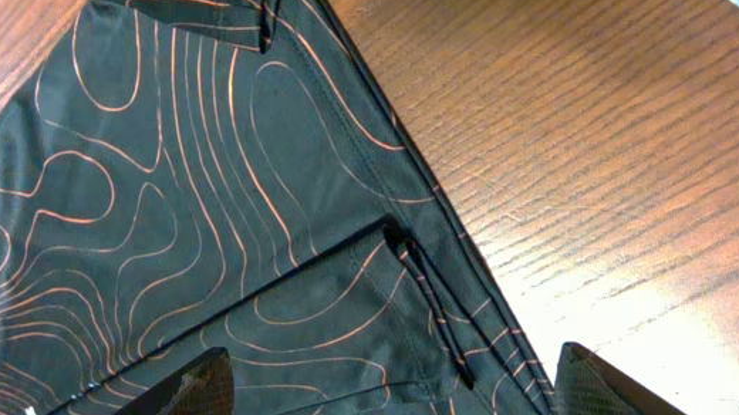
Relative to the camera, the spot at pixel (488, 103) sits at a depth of 17.6 centimeters.
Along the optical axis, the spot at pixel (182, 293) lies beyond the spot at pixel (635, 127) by 9.3 centimeters.
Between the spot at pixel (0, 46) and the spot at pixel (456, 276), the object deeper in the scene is the spot at pixel (0, 46).
